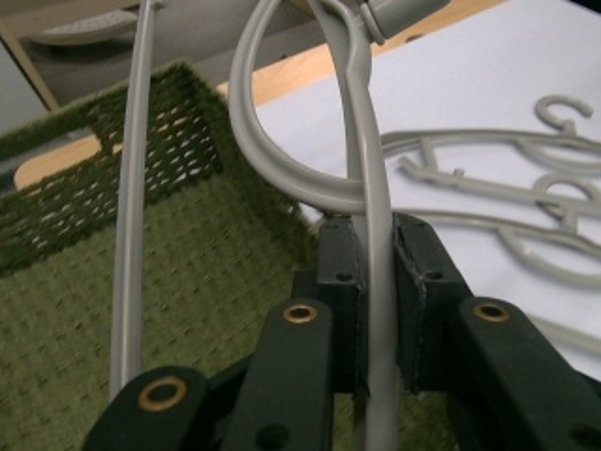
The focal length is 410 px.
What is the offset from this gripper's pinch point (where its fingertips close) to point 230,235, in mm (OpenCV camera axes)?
(-78, 1, 245)

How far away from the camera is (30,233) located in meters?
0.339

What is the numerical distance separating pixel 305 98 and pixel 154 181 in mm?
205

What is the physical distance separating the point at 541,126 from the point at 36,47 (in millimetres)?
1973

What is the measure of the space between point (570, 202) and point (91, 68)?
1765mm

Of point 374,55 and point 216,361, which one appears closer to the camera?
point 216,361

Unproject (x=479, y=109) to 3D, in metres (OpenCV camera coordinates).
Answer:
(0.209, -0.134, 0.458)

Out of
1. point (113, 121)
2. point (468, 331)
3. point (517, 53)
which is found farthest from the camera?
point (517, 53)

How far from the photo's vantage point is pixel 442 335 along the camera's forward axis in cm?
7.5

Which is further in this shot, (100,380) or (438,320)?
(100,380)

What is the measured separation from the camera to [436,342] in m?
0.076

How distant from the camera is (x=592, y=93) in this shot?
47.0cm

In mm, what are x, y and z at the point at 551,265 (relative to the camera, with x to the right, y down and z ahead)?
(208, 34, 322)

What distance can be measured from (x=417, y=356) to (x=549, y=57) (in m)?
0.597

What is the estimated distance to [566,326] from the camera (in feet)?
0.966

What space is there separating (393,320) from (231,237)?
0.915ft

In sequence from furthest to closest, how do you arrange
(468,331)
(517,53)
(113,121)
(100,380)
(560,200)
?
(517,53) → (560,200) → (113,121) → (100,380) → (468,331)

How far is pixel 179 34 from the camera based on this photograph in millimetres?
1748

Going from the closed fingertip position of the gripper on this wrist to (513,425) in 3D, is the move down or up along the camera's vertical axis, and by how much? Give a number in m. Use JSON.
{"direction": "down", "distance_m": 0.018}

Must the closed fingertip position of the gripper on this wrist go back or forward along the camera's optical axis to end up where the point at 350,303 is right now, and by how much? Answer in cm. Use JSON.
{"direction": "back", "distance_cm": 3.6}

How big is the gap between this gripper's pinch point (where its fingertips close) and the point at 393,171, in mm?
307

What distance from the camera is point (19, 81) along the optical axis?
1209 millimetres

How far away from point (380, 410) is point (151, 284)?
28.4 cm

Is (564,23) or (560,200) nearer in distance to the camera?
(560,200)

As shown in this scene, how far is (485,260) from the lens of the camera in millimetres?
334

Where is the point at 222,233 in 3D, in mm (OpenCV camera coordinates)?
(-67, 7, 359)

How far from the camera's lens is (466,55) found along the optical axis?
1.734ft
